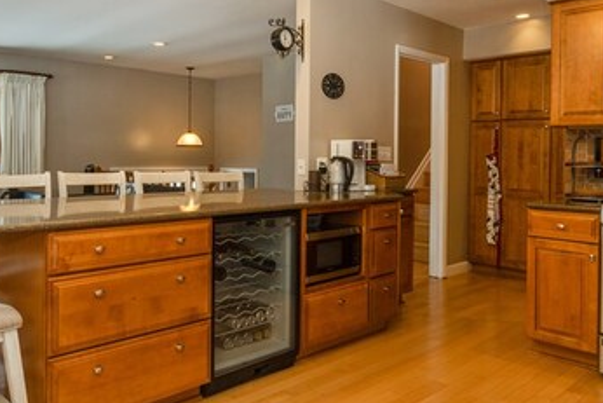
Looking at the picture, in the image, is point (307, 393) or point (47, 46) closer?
point (307, 393)

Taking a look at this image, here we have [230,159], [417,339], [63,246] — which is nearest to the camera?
[63,246]

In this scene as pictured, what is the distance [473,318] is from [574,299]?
97cm

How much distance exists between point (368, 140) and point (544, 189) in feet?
6.28

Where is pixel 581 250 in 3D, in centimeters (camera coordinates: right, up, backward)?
(152, -26, -316)

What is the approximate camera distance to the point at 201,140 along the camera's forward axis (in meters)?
8.51

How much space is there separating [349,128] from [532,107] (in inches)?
80.0

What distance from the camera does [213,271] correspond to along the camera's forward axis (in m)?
2.56

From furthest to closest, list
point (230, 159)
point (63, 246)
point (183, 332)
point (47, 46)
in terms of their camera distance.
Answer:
point (230, 159)
point (47, 46)
point (183, 332)
point (63, 246)

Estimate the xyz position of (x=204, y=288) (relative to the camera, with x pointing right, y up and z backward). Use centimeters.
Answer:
(-45, -39, -250)

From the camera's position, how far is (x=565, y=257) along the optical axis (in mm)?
3223

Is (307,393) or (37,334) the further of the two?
(307,393)

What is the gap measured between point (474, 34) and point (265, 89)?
270 centimetres

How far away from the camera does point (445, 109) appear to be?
520cm

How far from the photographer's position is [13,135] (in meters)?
6.42

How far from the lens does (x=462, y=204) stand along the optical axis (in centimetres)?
554

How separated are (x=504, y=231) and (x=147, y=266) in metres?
4.06

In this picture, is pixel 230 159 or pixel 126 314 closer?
pixel 126 314

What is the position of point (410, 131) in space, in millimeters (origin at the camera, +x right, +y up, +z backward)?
(1337, 886, -6909)

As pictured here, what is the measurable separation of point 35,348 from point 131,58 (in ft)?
18.8

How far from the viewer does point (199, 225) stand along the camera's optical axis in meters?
2.45

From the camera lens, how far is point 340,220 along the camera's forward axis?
337 cm

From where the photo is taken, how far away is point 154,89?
803cm
